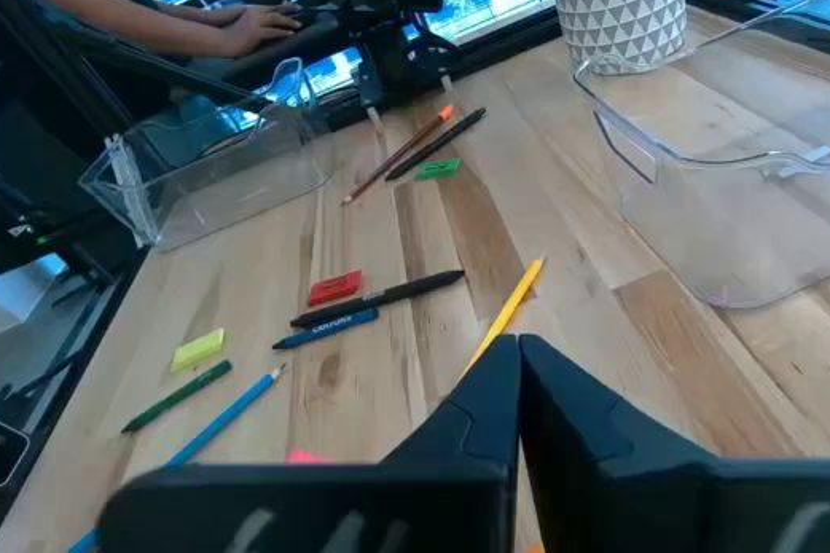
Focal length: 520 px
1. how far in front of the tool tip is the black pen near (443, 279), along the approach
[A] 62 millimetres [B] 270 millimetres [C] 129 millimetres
B
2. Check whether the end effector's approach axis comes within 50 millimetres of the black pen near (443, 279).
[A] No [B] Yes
A
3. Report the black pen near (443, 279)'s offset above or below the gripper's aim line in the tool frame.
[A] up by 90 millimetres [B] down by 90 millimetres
B
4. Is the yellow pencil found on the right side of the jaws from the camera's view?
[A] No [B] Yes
B
